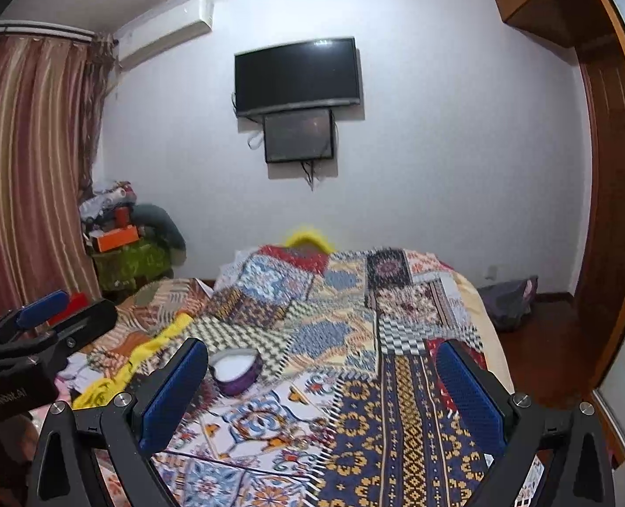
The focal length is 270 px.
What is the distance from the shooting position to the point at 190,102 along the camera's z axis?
1.480 meters

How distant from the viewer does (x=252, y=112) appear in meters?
1.392

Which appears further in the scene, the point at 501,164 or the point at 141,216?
the point at 141,216

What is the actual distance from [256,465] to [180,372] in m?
0.204

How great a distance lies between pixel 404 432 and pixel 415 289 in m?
0.543

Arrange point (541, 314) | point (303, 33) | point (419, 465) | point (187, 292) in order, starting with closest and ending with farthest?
point (419, 465)
point (187, 292)
point (303, 33)
point (541, 314)

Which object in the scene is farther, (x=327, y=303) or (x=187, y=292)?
(x=187, y=292)

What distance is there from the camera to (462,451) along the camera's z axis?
207mm

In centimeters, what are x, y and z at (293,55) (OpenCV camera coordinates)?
(-11.6, -114.2, 125.0)

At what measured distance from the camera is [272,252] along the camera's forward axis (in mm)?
928

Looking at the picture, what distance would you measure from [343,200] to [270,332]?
1101 mm

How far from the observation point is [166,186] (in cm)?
168.2

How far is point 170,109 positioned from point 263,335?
5.787 feet

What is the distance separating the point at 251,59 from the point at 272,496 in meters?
1.807

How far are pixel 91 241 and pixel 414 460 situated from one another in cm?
196.1

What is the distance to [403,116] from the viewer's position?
1.330m

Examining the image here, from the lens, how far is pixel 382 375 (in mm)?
387

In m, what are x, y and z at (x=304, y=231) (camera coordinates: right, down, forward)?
(-0.047, -0.132, 1.633)

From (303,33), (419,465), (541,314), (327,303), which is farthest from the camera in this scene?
(541,314)

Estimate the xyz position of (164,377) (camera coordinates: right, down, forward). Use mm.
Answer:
(-53, 43, 78)

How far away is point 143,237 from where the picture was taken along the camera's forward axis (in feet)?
4.931

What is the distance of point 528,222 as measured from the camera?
1352mm
